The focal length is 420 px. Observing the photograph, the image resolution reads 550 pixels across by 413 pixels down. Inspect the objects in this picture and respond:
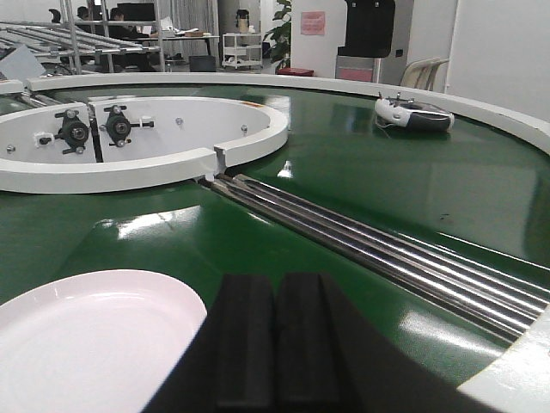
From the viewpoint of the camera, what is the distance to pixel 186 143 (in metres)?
1.153

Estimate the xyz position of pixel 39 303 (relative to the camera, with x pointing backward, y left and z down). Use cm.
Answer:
(-36.6, 20.1, 9.5)

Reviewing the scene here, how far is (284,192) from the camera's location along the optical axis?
0.632 m

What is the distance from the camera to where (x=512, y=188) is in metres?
0.646

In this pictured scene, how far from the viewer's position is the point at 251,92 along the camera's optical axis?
4.753 feet

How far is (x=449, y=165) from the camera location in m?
0.748

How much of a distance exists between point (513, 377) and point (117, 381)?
0.278 meters

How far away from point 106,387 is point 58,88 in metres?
1.388

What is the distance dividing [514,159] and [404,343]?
582 mm

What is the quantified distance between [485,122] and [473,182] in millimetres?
432

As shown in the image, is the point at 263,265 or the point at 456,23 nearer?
the point at 263,265

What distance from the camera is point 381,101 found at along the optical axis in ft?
3.367

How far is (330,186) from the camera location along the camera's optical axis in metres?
0.658

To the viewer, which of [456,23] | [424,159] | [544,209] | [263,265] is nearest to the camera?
[263,265]

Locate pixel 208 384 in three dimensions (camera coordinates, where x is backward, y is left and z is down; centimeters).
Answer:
(-7.6, 1.2, 3.4)

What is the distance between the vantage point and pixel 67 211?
1.849 feet

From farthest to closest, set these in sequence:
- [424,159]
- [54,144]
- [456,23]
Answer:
[456,23]
[54,144]
[424,159]

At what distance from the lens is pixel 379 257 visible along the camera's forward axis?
0.460 metres

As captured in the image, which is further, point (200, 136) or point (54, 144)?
point (200, 136)

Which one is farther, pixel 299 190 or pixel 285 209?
pixel 299 190

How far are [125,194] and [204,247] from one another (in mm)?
204

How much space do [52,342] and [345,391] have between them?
13.17 inches

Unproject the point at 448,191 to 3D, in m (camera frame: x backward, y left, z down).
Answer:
(-0.635, -0.259, -0.001)
